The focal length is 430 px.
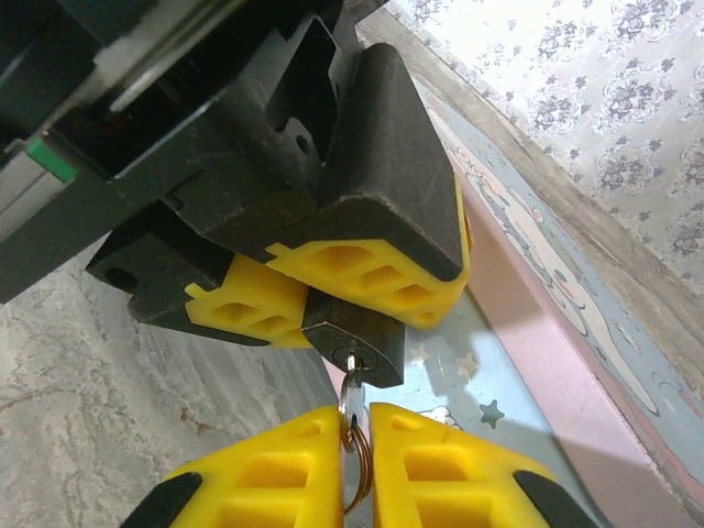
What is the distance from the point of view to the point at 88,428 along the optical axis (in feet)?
0.433

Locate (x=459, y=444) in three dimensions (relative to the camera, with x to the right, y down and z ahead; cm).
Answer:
(1.8, 3.0, 7.2)

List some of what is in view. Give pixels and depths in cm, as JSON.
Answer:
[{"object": "small black padlock", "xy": [354, 336], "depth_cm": 9.3}, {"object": "silvery metal key", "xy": [352, 399], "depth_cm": 9.4}]

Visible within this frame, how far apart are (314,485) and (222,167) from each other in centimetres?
4.5

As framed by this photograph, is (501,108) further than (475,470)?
Yes

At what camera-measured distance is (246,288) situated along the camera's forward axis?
0.277 feet

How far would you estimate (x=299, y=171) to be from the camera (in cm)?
5.8

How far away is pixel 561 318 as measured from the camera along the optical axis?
4.30 inches

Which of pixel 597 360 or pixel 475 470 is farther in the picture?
pixel 597 360

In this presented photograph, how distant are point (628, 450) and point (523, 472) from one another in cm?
4.3

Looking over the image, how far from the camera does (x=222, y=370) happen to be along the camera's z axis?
165 millimetres

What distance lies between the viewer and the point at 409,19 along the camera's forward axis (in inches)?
24.40

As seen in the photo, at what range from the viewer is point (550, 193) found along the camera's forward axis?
0.463 meters

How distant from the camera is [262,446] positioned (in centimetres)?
7.3

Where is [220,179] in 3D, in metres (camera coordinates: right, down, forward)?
(-0.017, -0.011, 0.055)

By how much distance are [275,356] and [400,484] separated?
0.410 ft

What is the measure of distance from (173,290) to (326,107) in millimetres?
44

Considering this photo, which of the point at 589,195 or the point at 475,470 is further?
the point at 589,195
